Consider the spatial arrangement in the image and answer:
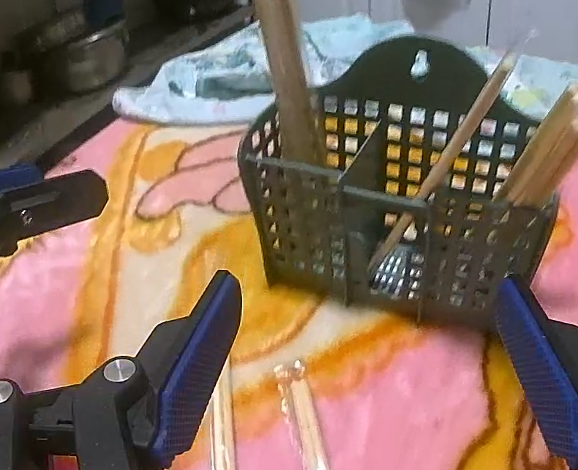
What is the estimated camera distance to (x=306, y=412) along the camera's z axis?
24.4cm

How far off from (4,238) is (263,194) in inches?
6.70

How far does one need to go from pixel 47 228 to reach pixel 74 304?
0.687 feet

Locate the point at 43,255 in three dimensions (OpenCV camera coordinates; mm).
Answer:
(-231, 26, 377)

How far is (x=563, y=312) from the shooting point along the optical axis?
0.263 metres

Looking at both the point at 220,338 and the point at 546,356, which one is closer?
the point at 546,356

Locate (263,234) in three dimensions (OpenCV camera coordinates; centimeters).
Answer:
(-1.7, 0.0, 29.7)

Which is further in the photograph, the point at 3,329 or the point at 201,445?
the point at 3,329

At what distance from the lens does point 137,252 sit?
36.8cm

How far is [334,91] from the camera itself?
0.282 metres

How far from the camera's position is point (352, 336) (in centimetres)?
28.4

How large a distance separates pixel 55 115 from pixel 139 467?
3.530ft

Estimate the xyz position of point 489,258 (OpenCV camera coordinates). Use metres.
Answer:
(0.107, 0.015, 0.225)

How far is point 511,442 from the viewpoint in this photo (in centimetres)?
21.1

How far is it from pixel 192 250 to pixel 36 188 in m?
0.220

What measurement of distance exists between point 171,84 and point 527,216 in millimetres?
508

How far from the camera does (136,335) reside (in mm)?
304

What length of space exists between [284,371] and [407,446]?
0.087 meters

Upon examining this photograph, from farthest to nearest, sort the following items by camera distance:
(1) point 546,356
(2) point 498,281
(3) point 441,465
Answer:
(2) point 498,281 > (3) point 441,465 > (1) point 546,356

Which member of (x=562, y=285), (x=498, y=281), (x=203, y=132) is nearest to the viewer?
(x=498, y=281)

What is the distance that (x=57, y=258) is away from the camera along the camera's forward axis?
0.374 m

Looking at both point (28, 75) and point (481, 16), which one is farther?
point (481, 16)

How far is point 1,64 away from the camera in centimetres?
93.5
